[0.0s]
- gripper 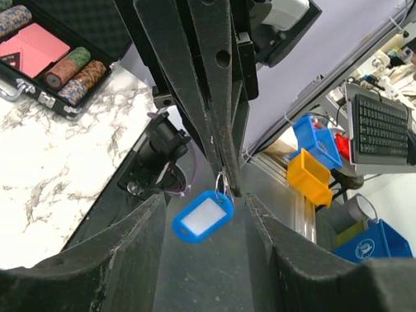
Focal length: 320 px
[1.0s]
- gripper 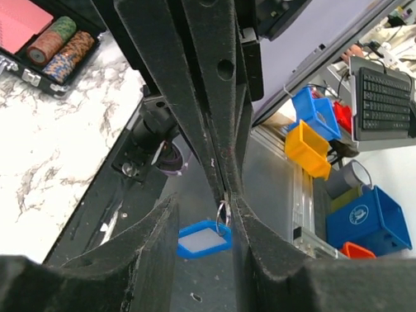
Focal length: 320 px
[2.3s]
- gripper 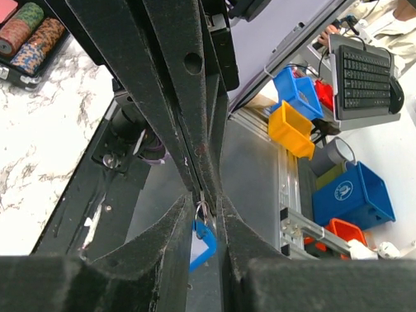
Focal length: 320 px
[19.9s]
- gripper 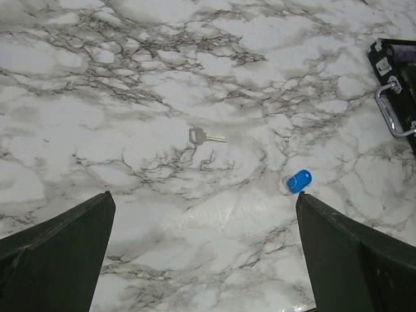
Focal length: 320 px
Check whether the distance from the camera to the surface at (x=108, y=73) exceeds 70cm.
no
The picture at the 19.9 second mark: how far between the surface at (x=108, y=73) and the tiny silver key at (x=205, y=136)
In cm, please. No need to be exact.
The distance separating the surface at (x=108, y=73) and the tiny silver key at (x=205, y=136) is roughly 15cm.
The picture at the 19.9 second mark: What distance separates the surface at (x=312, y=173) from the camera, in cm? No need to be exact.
The surface at (x=312, y=173) sits 48cm from the camera.
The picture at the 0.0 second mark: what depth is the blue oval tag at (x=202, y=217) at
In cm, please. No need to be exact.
The camera sees the blue oval tag at (x=202, y=217) at a depth of 18cm.
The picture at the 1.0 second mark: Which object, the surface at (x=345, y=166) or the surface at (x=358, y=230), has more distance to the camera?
Of the surface at (x=345, y=166) and the surface at (x=358, y=230), the more remote from the camera is the surface at (x=345, y=166).
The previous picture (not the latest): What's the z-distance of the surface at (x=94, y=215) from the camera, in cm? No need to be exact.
Judging by eye, the surface at (x=94, y=215) is 55cm from the camera.
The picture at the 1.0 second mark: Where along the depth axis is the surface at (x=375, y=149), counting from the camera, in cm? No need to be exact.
The photo places the surface at (x=375, y=149) at a depth of 69cm.
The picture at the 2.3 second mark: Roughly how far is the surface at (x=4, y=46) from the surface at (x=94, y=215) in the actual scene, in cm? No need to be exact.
The 3D distance between the surface at (x=4, y=46) and the surface at (x=94, y=215) comes to 34cm.
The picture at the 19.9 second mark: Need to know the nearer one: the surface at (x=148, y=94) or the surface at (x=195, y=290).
Between the surface at (x=148, y=94) and the surface at (x=195, y=290), the one closer to the camera is the surface at (x=195, y=290).
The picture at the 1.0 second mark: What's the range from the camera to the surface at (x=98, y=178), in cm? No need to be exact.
The scene depth at the surface at (x=98, y=178) is 60cm.
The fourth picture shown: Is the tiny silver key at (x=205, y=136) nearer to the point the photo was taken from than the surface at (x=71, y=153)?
no
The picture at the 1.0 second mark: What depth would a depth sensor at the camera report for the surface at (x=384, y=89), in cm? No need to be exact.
The surface at (x=384, y=89) has a depth from the camera of 71cm.
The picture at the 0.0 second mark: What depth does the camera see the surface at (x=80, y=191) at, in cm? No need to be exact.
The camera sees the surface at (x=80, y=191) at a depth of 59cm.
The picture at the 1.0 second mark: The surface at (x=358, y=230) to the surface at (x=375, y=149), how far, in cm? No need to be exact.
From the surface at (x=358, y=230) to the surface at (x=375, y=149) it is 169cm.
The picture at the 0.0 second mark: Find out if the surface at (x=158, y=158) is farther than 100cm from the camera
no
